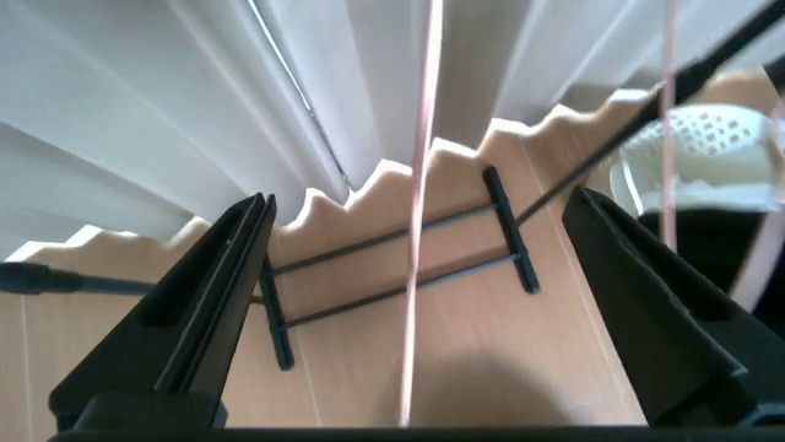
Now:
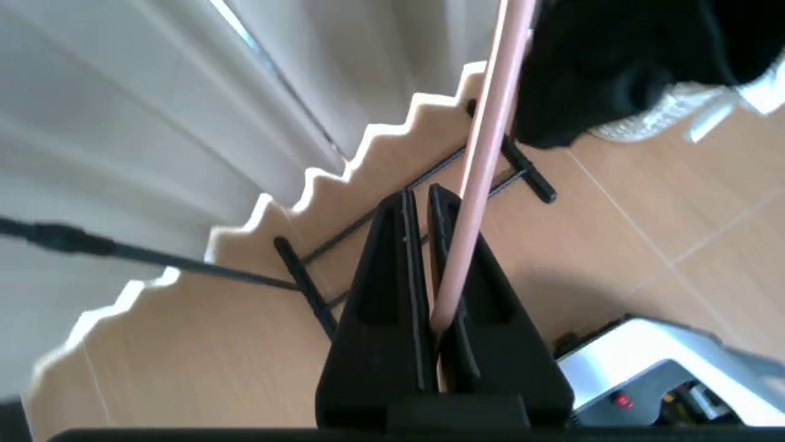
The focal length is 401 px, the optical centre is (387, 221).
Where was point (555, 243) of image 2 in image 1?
[522, 335]
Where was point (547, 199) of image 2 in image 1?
[529, 290]
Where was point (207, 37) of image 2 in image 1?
[249, 67]
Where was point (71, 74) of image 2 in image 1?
[90, 68]
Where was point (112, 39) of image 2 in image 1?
[146, 47]
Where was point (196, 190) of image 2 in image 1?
[188, 184]
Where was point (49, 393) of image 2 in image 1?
out of view
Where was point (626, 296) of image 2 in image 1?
[571, 407]
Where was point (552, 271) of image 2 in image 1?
[511, 362]
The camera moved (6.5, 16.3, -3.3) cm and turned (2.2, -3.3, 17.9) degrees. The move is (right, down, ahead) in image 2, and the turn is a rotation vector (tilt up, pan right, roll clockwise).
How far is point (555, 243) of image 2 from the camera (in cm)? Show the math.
In image 1: (522, 335)
Lens distortion: small
Without the rotation = (522, 335) rotated by (-2.2, 3.3, -17.9) degrees = (582, 302)
Disparity in y = 302 - 243 = 59 px
Pixels from centre = 302 - 221 = 81 px
Depth = (focal length * move down - pixels from centre * move ahead) / disparity = (401 * 16.3 - 81 * (-3.3)) / 59 = (6536.3 - (-267.3)) / 59 = 6803.6 / 59 = 115.3 cm
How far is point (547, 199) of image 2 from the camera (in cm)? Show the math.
In image 1: (529, 290)
Lens distortion: small
Without the rotation = (529, 290) rotated by (-2.2, 3.3, -17.9) degrees = (573, 255)
Disparity in y = 255 - 199 = 56 px
Pixels from centre = 255 - 221 = 34 px
Depth = (focal length * move down - pixels from centre * move ahead) / disparity = (401 * 16.3 - 34 * (-3.3)) / 56 = (6536.3 - (-112.2)) / 56 = 6648.5 / 56 = 118.7 cm
